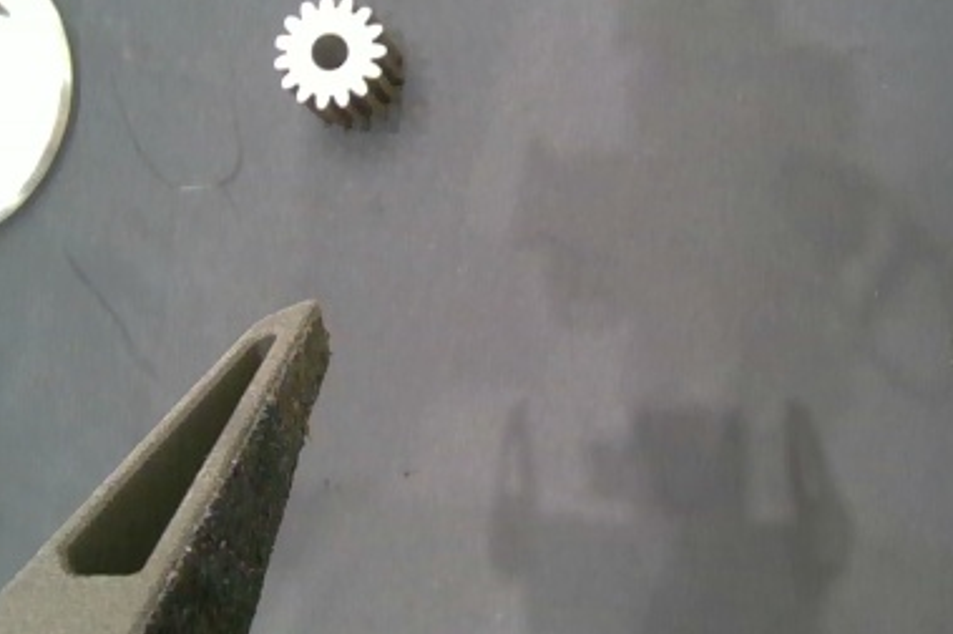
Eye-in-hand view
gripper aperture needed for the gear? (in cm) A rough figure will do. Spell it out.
four centimetres
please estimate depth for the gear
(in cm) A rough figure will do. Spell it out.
thirty-one centimetres
